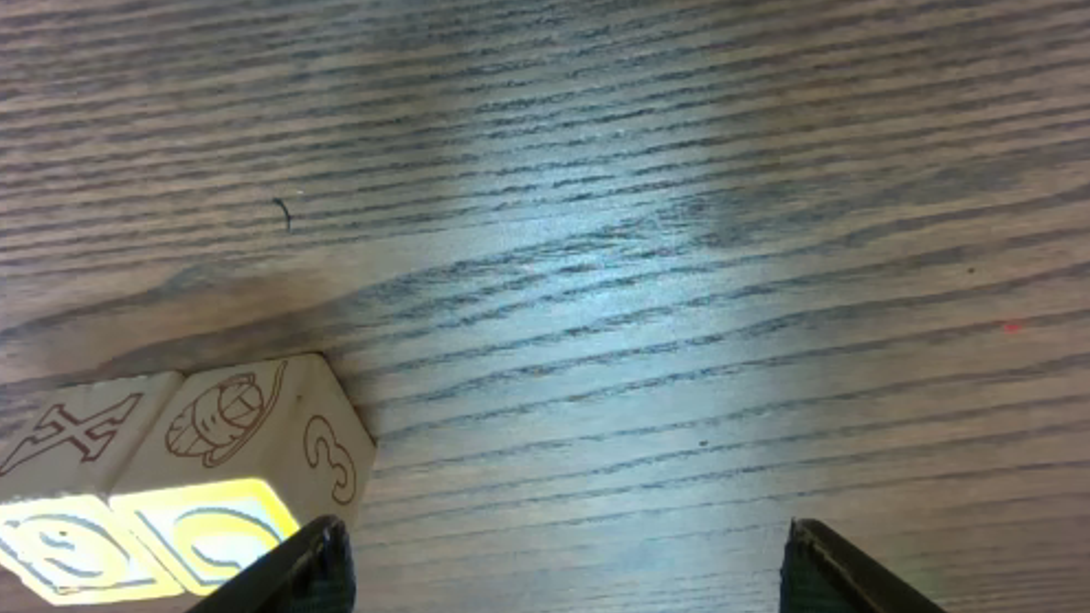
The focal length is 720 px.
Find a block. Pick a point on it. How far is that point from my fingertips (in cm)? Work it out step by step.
Where the fingertips would meet: at (561, 557), depth ≈ 9.5 cm
Block: at (34, 515), depth ≈ 12.0 cm
Ahead = object depth − fingertip depth = 12.0 − 9.5 = 2.5 cm
Right of the fingertips ≈ -9.0 cm
Down from the fingertips ≈ 0.2 cm
Distance = √(ahead² + right² + down²) = √(2.5² + (-9.0)² + 0.2²) = 9.3 cm
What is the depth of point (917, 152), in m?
0.108
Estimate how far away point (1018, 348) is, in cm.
13.0
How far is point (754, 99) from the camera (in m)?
0.104
